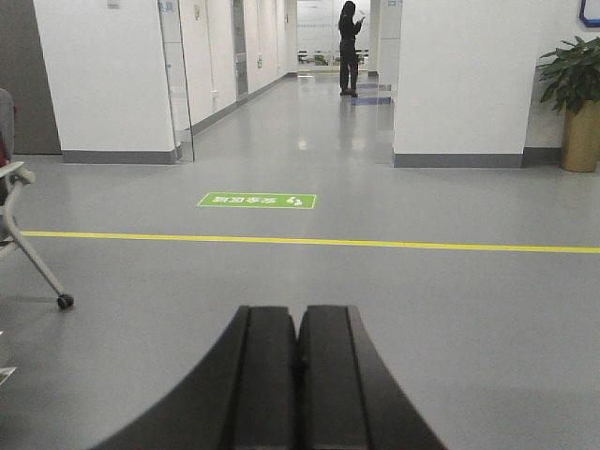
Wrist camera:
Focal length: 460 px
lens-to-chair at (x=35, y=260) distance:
1.64 meters
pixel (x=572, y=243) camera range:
2.20 meters
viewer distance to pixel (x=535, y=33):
3.10 meters
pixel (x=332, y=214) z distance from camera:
2.64 meters
